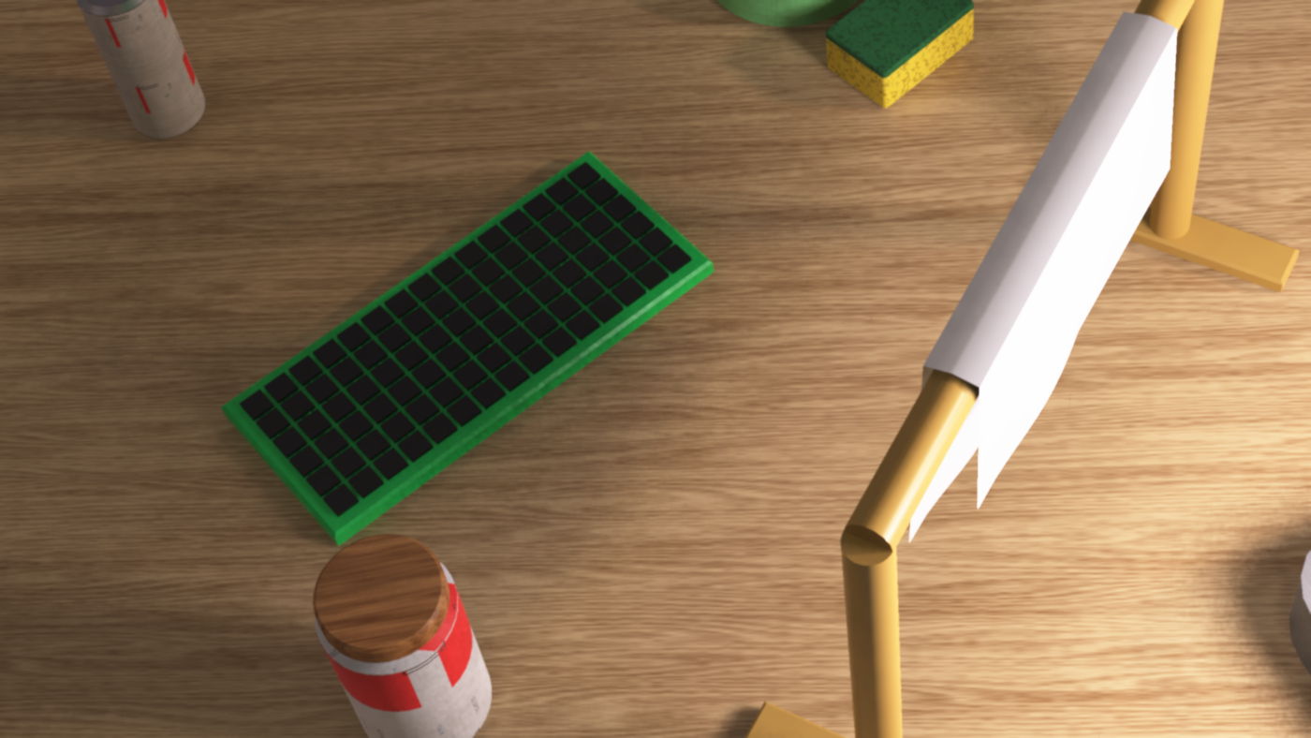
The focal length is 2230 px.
The distance from the camera to the keyboard at column 464, row 345 minus the distance to the jar at column 401, row 641 comes out to 0.25 m.
The distance from the keyboard at column 464, row 345 to the jar at column 401, row 641 is 0.30 m.
The z-distance from the camera to the sponge at column 896, row 43 is 1.50 m.
The distance from the surface at column 463, row 33 to the sponge at column 896, row 43 is 0.32 m.
Along the camera's viewing axis, the surface at column 1097, row 524 is 1.32 m out.
The surface at column 883, row 237 lies at roughly 1.46 m from the camera.
The camera sees the surface at column 779, row 260 at a depth of 1.45 m.
As far as I can tell, the surface at column 463, row 33 is 1.60 m from the camera.
